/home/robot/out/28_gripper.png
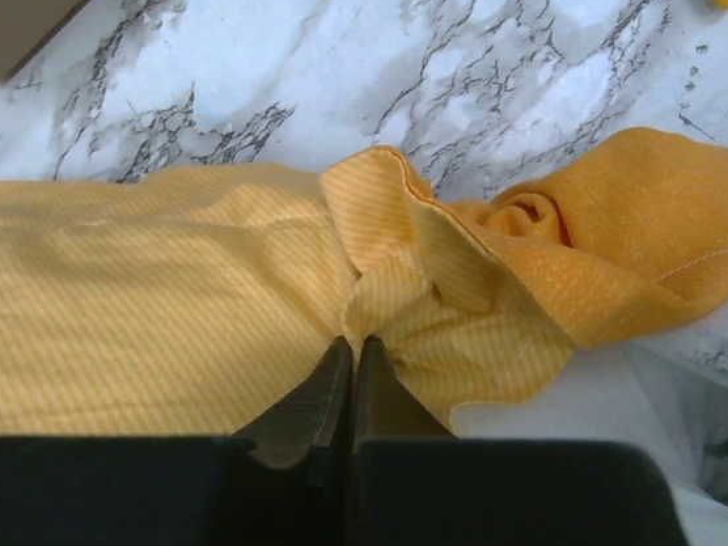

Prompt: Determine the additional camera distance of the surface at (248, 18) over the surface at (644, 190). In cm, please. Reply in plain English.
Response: The surface at (248, 18) is farther by 13.2 cm.

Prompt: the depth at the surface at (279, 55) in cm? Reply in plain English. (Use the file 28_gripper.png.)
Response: That's 27.6 cm.

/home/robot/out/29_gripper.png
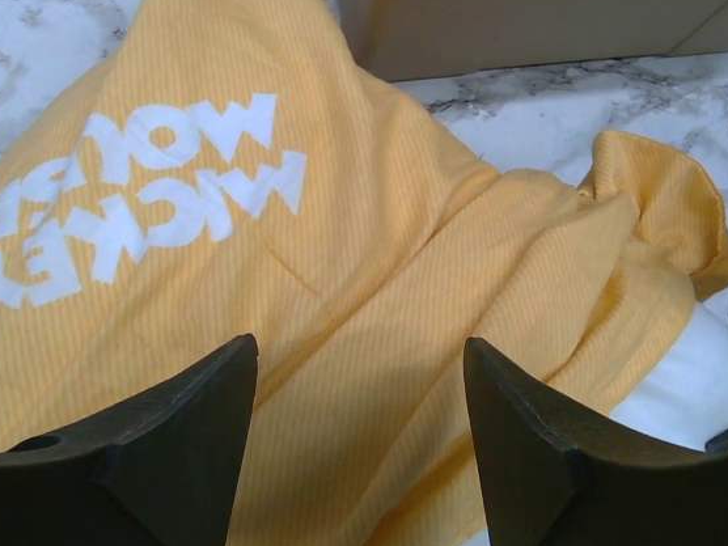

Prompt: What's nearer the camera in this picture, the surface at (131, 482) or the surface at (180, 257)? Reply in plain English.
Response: Going with the surface at (131, 482).

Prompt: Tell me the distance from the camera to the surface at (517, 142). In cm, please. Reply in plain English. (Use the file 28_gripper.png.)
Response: 26.2 cm from the camera.

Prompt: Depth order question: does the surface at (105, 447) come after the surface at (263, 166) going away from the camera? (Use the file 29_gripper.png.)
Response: no

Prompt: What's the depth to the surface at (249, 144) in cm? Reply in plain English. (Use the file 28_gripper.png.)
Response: About 28.3 cm.

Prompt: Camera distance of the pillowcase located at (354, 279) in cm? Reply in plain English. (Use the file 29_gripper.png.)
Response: Around 17.9 cm.

